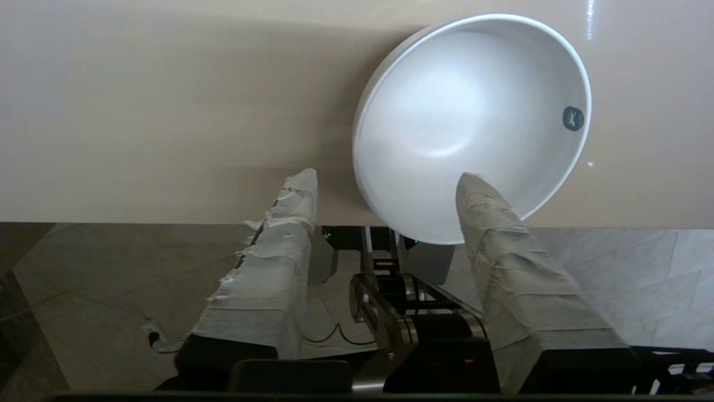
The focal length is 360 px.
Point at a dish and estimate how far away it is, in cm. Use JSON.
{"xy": [473, 111], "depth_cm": 21.5}
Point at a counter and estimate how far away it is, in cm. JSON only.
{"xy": [168, 111], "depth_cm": 19.9}
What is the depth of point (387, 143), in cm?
21.8
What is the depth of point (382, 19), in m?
0.19
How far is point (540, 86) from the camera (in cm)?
18.0
